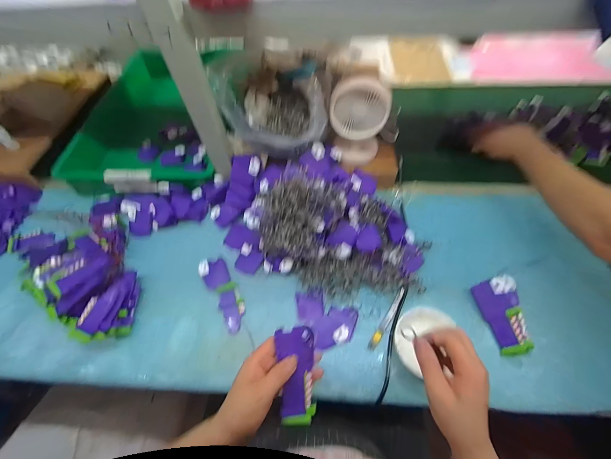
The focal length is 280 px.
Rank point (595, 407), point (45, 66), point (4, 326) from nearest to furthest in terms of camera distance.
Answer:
point (595, 407) < point (4, 326) < point (45, 66)

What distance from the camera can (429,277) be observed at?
535mm

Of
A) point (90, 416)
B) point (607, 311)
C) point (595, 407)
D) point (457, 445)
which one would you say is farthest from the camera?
point (90, 416)

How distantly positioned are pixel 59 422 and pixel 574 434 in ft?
4.516

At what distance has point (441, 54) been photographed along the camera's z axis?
965 millimetres

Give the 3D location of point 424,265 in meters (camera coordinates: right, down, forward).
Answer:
(0.232, 0.070, 0.544)

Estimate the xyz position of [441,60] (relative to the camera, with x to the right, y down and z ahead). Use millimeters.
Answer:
(469, -579, 964)

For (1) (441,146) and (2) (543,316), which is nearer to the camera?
(2) (543,316)

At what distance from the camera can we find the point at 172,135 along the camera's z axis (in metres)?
0.761

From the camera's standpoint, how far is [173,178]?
0.621m

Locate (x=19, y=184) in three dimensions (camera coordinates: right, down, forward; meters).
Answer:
(-0.692, -0.109, 0.679)

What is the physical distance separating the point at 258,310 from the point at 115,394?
0.770m

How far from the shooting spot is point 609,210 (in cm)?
43.0

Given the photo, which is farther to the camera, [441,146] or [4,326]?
[441,146]

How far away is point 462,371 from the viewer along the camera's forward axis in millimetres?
294

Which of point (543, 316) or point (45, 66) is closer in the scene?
point (543, 316)

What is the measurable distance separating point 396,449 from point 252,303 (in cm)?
36.8

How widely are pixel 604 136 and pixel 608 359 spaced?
0.531 metres

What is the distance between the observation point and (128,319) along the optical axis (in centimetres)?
51.2

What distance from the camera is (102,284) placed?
499 mm

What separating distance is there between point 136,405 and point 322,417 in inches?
27.72

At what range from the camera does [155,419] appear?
892mm

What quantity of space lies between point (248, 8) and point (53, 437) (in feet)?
3.979
